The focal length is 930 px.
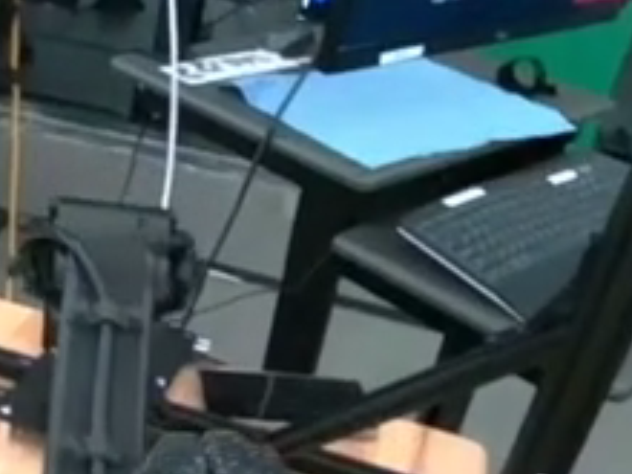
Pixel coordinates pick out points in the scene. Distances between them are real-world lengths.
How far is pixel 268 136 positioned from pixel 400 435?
1.351ft

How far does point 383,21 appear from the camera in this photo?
973 millimetres

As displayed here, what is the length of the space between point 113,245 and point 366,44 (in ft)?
1.90

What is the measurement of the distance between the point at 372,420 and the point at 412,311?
35.8 centimetres

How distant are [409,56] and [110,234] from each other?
63.9 centimetres

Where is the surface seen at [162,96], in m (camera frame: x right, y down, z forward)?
(-0.209, -0.188, 1.249)

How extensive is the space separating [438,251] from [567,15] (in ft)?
1.32

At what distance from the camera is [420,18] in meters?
1.02

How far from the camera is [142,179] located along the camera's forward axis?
132.07 inches

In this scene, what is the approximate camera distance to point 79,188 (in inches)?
125.77

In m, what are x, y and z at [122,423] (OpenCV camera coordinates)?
(-0.081, 0.078, 0.378)

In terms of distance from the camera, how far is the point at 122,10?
3785 mm

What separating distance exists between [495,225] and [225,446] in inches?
41.92

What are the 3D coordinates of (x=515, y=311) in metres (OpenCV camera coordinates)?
(0.195, 0.079, 1.011)

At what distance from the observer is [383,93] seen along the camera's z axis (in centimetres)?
134.1

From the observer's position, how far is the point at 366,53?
3.210ft

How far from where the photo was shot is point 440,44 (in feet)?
3.54

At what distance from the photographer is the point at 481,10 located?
1.11 meters
